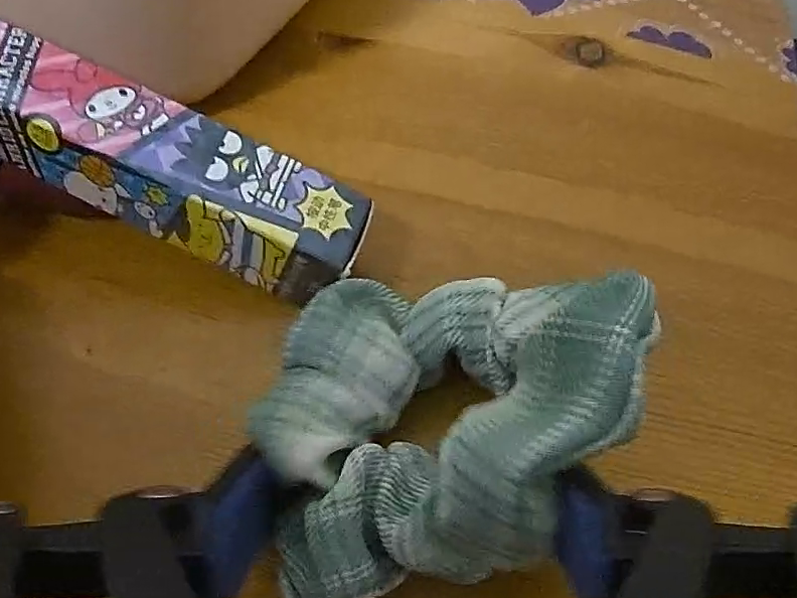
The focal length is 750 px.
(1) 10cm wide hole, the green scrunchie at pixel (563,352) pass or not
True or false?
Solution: true
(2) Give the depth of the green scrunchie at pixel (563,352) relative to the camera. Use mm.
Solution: 116mm
